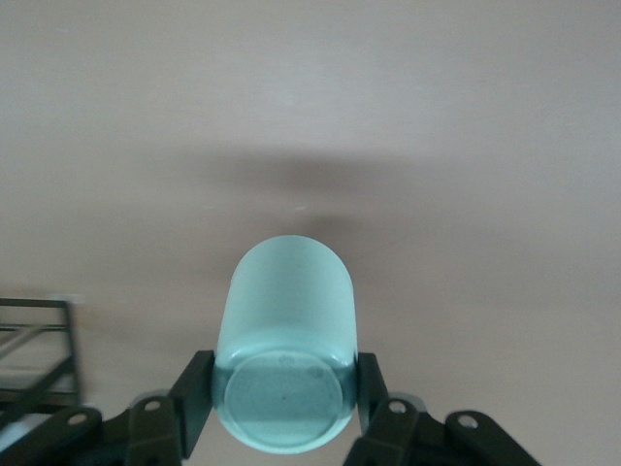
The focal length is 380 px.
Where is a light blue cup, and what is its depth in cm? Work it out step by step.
Pixel: (283, 388)
Edges: (217, 345), (356, 345)
Size in the image = 356 - 217 = 139 px
Actual size ≈ 5.5 cm
Depth = focal length * actual size / size in the image = 380 * 5.5 / 139 = 15.0 cm
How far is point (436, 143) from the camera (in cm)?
33.9
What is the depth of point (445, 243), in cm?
36.3
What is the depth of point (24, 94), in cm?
32.9
